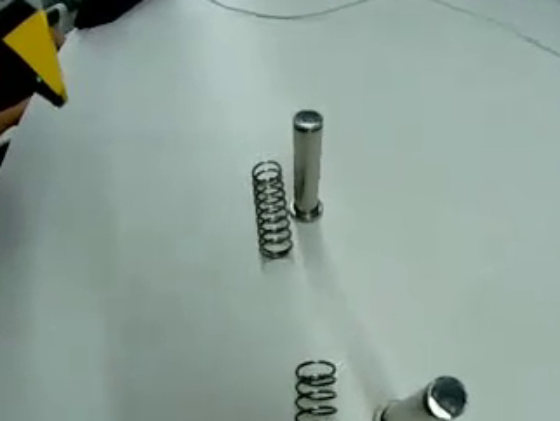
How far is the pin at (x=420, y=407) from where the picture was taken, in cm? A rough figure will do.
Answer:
8 centimetres.
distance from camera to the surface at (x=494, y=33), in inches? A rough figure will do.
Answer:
Around 14 inches.
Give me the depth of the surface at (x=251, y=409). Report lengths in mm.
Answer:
Roughly 126 millimetres from the viewpoint.
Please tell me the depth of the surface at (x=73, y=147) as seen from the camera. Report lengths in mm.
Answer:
Approximately 239 millimetres.
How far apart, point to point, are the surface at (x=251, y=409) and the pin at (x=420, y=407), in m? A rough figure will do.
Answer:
I get 0.07 metres.
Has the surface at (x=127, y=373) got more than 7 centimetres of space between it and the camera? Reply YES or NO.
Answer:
YES.
